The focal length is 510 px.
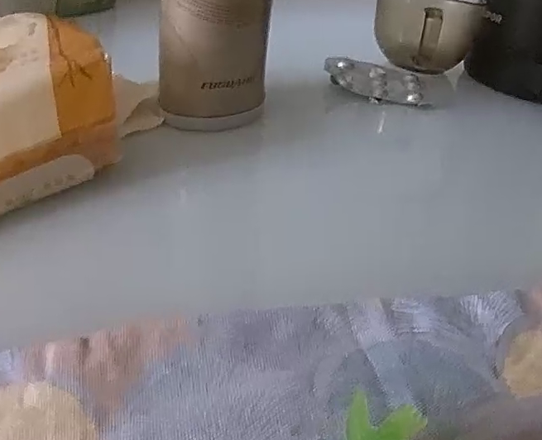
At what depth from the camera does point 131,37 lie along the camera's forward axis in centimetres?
53.6

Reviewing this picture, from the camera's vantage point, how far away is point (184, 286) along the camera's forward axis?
0.20m

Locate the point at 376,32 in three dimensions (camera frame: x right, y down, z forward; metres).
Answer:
(0.091, -0.183, 0.459)

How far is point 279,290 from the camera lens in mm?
194

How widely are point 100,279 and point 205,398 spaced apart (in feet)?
0.25

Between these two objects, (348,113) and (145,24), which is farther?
(145,24)

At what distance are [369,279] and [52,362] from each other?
125 millimetres

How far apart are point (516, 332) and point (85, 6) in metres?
0.74

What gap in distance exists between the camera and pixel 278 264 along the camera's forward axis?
208 mm

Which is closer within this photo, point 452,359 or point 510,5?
point 452,359

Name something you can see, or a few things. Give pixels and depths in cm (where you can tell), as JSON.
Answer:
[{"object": "glass cup", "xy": [426, 22]}, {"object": "pill blister", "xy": [381, 84], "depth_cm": 39.8}, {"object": "white table", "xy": [306, 192], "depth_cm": 25.7}]

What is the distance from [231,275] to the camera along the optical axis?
0.20 m

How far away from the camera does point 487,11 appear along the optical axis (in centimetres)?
43.2

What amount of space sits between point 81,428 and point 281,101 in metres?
0.28

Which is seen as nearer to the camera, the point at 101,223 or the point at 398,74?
the point at 101,223

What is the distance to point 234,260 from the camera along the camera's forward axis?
0.685 feet

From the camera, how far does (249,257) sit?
0.693 feet

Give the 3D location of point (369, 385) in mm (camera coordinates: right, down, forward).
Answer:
(31, 52, 154)
